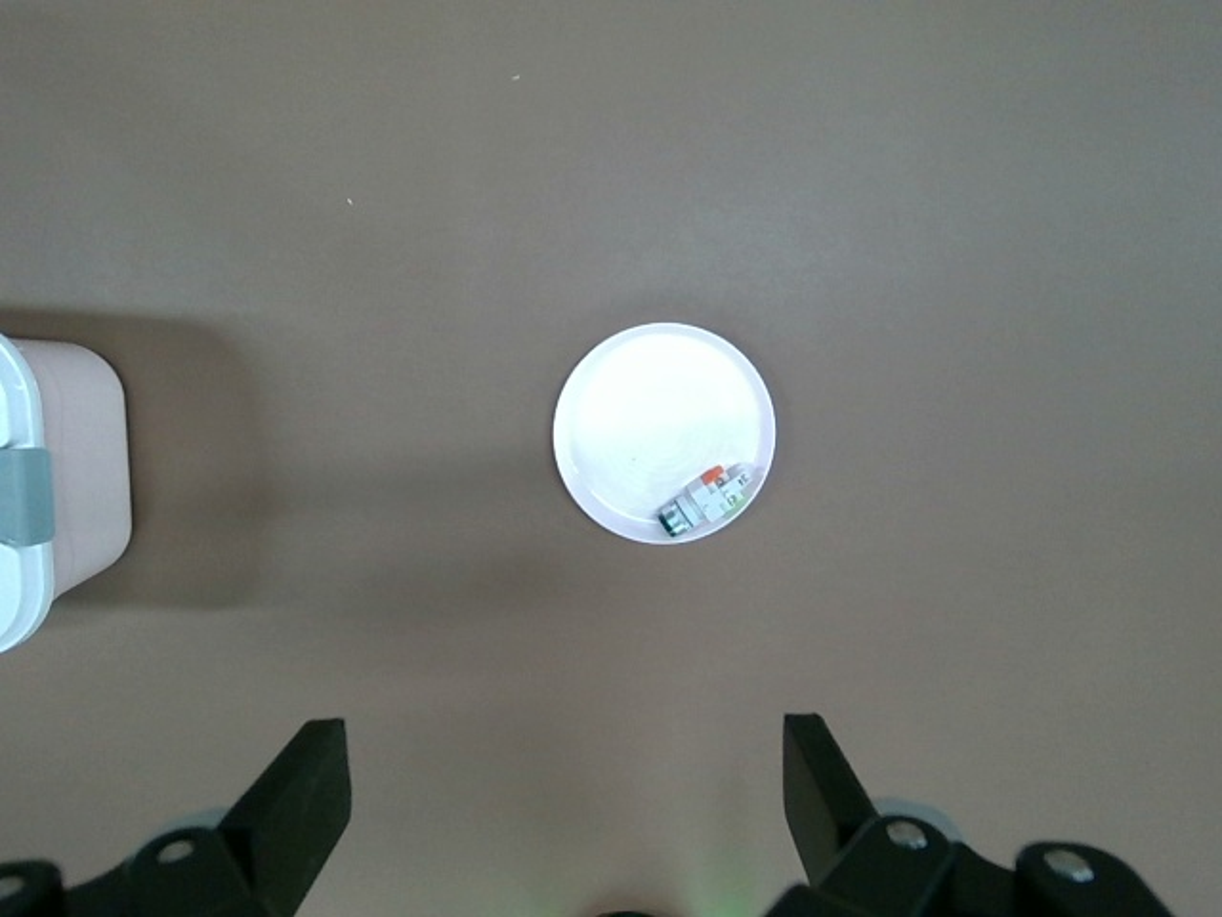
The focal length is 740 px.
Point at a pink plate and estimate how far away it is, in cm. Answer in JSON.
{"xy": [631, 409], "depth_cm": 62.6}
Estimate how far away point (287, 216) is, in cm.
60.7
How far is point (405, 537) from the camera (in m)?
0.647
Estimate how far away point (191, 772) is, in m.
0.681
